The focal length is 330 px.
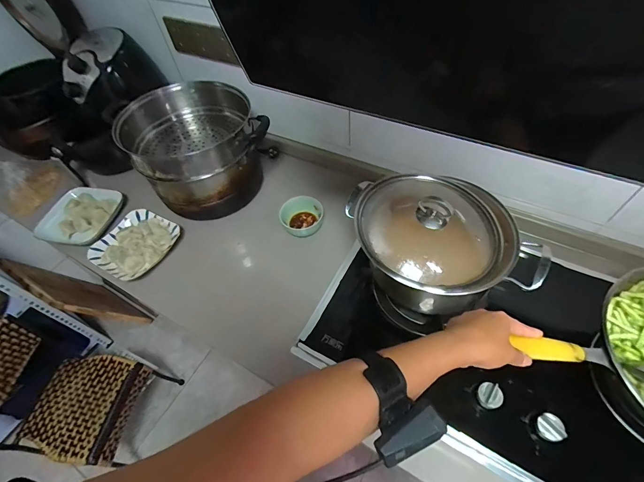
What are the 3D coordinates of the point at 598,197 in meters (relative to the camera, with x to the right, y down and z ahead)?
(0.560, -0.089, 0.663)

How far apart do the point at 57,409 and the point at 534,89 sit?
5.144ft

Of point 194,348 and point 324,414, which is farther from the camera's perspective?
point 194,348

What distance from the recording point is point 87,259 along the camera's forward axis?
0.79 m

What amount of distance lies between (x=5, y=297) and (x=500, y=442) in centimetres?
143.4

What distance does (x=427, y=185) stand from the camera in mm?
610

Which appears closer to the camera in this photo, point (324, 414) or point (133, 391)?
point (324, 414)

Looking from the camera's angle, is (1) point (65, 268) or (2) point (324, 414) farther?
(1) point (65, 268)

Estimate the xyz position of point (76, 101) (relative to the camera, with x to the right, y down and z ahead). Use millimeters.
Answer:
(-645, -368, 859)

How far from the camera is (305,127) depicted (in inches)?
37.40

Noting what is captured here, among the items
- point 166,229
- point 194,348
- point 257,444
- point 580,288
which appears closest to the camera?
point 257,444

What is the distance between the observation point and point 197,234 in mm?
868

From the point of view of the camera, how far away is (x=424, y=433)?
31.4 centimetres

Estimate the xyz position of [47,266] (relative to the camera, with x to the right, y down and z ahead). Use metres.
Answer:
(-1.172, 0.107, 1.396)

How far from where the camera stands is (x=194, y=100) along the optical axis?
2.775ft

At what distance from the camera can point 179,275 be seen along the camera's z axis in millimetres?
931

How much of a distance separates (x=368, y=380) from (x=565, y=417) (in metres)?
0.46

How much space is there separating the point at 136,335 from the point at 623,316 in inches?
64.15

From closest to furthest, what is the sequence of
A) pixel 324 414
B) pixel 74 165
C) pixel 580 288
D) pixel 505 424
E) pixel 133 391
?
pixel 324 414
pixel 505 424
pixel 580 288
pixel 74 165
pixel 133 391

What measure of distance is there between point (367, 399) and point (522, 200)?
2.180 ft

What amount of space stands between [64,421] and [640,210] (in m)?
1.63

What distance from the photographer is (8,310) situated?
1.07 m

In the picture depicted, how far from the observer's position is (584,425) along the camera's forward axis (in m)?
0.55
